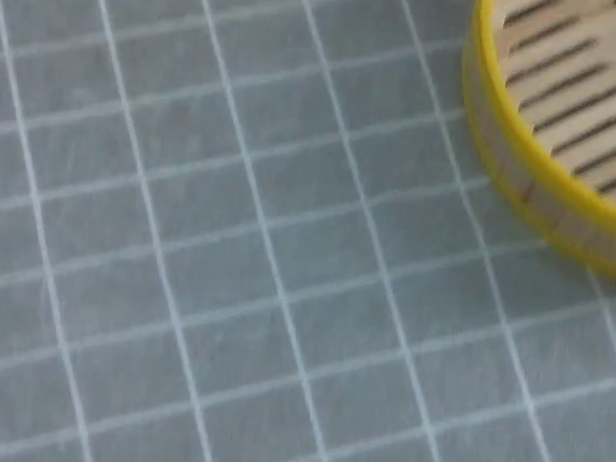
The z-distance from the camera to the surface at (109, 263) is 47 centimetres.
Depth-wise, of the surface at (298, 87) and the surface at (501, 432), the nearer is the surface at (501, 432).
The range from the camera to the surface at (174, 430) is 44 centimetres.
